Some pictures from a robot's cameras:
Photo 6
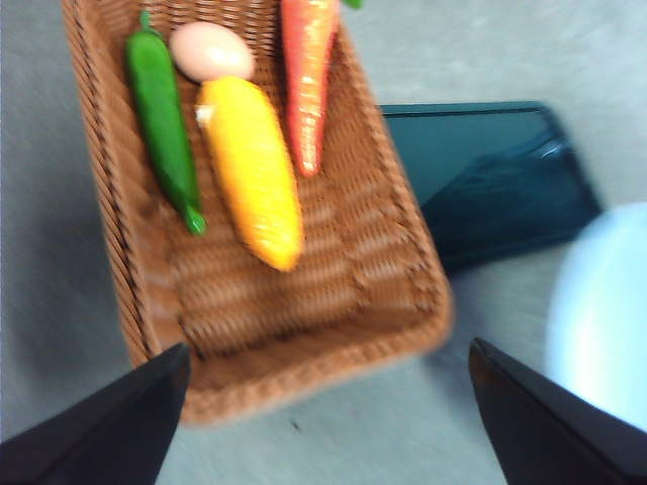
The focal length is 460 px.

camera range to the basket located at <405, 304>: 31.9 centimeters
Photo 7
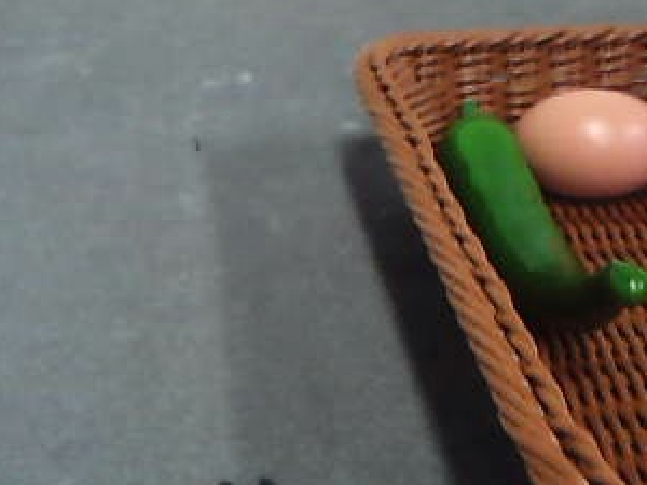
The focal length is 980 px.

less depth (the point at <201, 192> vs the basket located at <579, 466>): The basket located at <579, 466>
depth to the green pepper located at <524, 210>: 34.9 centimeters
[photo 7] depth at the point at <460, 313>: 25.7 centimeters
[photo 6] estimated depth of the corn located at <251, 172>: 29.7 centimeters
